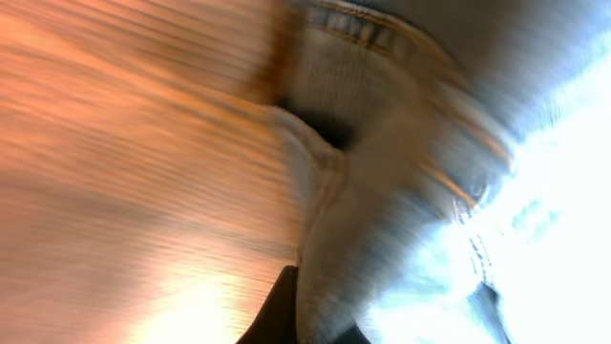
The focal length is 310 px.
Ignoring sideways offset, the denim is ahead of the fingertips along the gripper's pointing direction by 12.9 cm.
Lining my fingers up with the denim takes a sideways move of 8.2 cm to the right.
